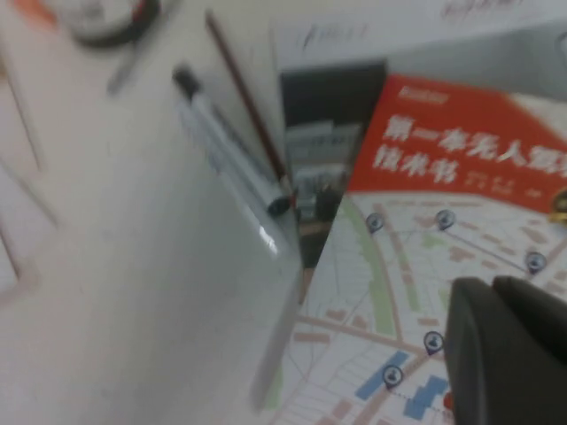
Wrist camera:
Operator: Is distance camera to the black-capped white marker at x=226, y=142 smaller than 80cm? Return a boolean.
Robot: True
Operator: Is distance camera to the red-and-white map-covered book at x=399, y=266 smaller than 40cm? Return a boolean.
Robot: True
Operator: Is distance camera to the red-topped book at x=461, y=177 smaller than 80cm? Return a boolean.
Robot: True
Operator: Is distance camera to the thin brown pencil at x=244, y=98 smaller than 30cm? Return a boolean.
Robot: False
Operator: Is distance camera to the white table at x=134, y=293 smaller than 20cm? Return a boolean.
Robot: False
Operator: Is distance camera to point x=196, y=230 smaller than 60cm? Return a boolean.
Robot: True
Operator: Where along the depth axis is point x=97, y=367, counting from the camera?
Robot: 35.4cm
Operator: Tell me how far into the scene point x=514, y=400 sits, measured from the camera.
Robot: 6.9cm
